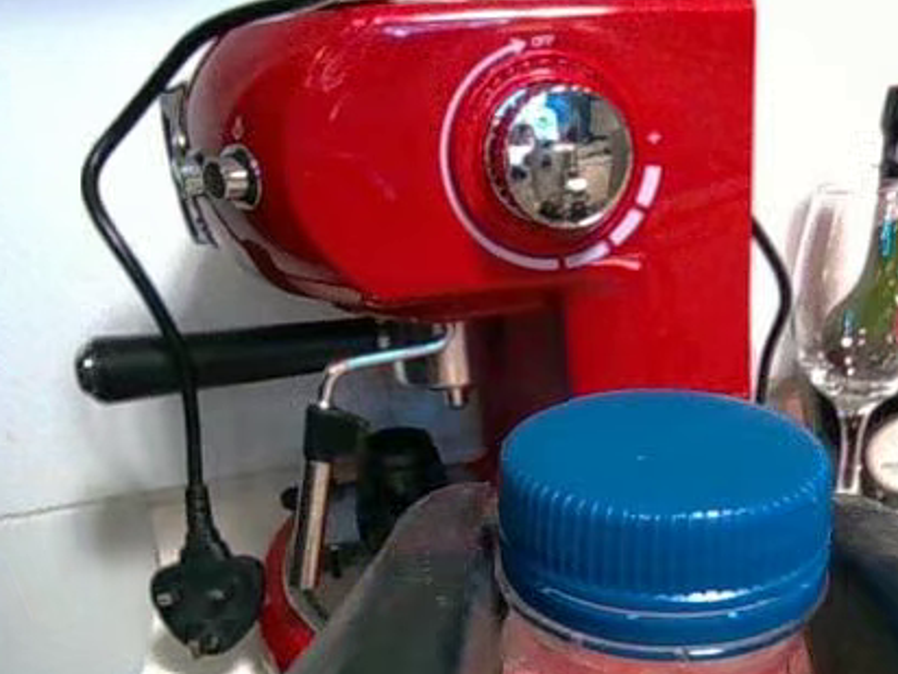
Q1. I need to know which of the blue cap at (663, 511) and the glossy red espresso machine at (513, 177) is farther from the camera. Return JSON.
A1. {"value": "glossy red espresso machine"}

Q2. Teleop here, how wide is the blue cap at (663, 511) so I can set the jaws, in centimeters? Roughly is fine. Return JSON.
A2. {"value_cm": 3}

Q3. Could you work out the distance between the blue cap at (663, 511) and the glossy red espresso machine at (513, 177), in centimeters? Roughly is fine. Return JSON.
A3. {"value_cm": 24}

